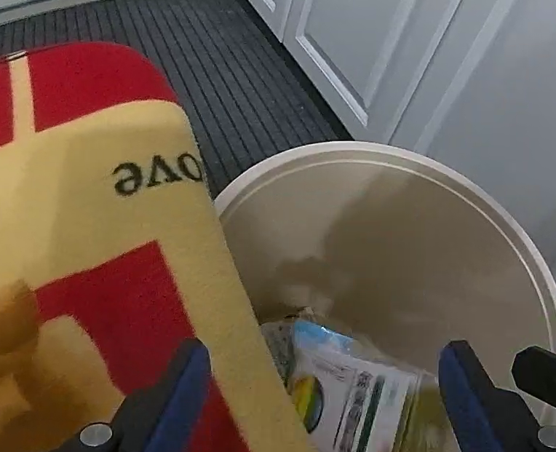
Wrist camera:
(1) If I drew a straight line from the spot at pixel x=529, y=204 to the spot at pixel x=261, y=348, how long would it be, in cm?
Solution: Roughly 52.3 cm.
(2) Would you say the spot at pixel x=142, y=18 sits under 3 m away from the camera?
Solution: Yes
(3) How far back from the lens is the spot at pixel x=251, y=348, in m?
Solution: 0.162 m or so.
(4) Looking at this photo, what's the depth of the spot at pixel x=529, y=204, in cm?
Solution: Depth: 54.5 cm.
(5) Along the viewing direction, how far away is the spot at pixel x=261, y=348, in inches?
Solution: Maybe 6.5 in.
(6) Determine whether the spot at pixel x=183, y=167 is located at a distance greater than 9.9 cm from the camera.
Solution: Yes
